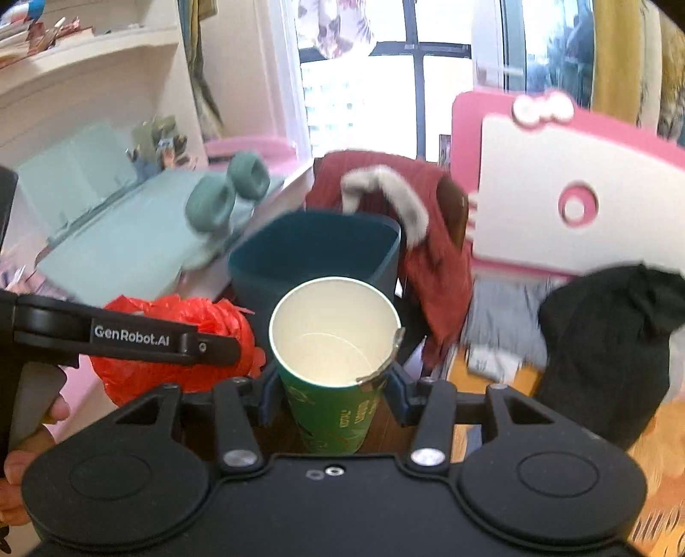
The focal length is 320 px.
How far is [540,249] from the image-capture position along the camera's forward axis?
0.67 metres

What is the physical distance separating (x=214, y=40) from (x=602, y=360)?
1.30 meters

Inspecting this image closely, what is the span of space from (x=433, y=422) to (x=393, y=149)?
2592 millimetres

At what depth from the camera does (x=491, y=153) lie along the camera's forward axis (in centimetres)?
60.3

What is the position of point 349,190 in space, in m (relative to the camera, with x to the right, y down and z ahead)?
(0.028, -0.233, 0.703)

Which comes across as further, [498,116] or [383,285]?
[498,116]

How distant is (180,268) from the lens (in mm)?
418

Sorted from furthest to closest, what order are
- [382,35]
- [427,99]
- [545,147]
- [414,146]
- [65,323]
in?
[414,146]
[427,99]
[382,35]
[545,147]
[65,323]

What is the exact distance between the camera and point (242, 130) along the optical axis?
2.911 feet

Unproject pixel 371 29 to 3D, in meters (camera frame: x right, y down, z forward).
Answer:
(0.197, -1.516, 1.364)

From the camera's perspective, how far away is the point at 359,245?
1.791 ft

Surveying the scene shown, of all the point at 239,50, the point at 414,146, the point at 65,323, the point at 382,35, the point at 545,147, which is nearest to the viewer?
the point at 65,323

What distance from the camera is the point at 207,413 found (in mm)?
86

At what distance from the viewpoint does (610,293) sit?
51.7cm

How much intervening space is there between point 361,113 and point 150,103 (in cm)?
185.6

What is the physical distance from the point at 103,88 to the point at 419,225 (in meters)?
0.94

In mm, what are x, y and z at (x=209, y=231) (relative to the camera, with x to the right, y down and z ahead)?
(-160, -76, 372)

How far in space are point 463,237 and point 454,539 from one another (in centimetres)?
58.5

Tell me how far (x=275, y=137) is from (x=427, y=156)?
71.35 inches

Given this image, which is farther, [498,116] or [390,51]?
[390,51]

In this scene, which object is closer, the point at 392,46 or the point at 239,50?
the point at 239,50

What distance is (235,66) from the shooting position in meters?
0.74

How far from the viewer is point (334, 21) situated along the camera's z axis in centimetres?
136.6
